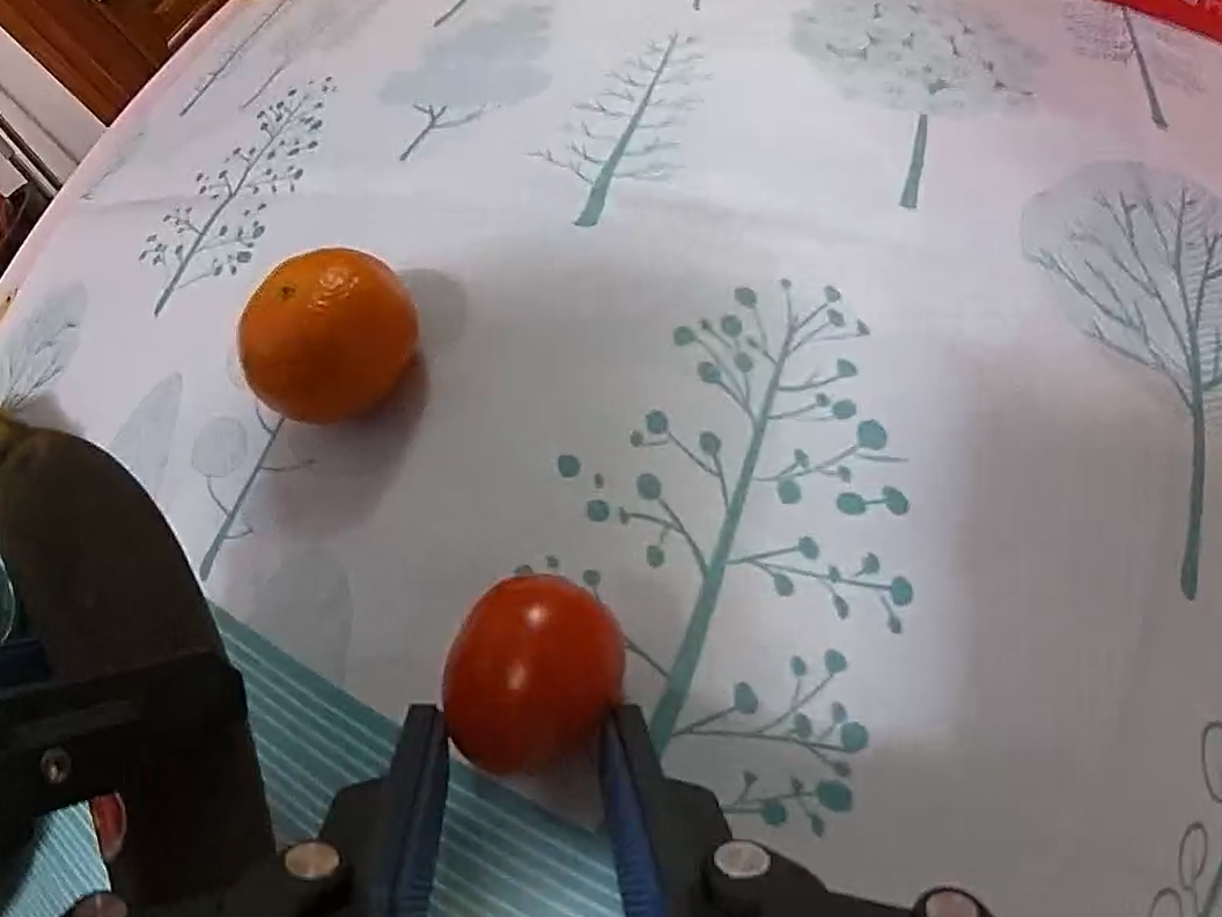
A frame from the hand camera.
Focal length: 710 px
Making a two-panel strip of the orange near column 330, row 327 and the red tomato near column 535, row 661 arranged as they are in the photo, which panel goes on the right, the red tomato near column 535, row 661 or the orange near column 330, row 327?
the red tomato
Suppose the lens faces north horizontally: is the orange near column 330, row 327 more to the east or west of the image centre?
west
